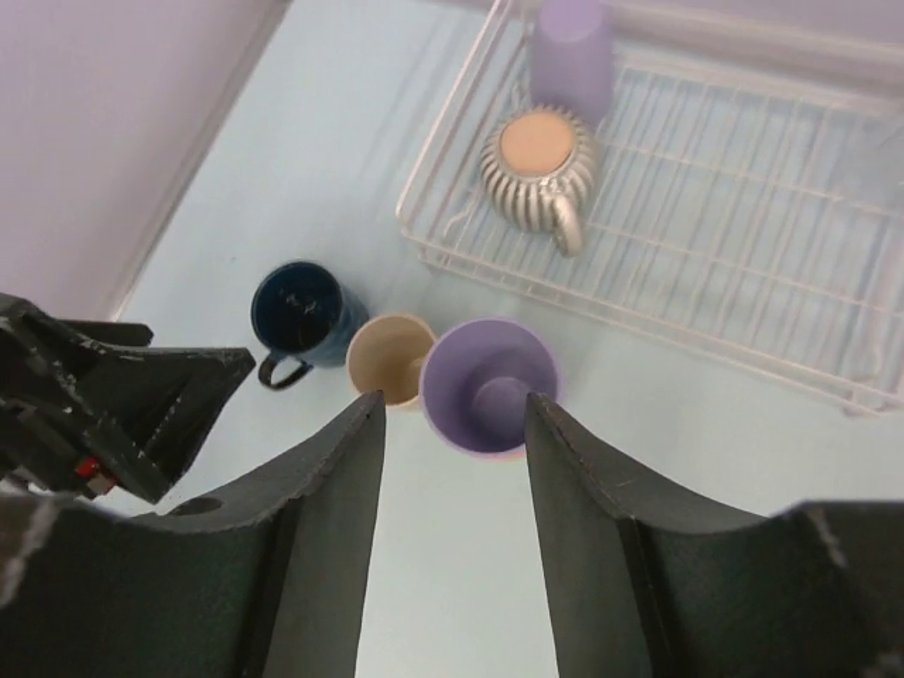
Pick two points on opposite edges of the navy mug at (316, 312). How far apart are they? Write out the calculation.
Physical size ~ 9.5 cm
Edges: (258, 337), (356, 296)
Apparent size = sqrt((356 - 258)**2 + (337 - 296)**2) = 106 px
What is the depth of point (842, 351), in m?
0.46
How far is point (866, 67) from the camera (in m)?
0.51
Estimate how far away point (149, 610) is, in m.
0.04
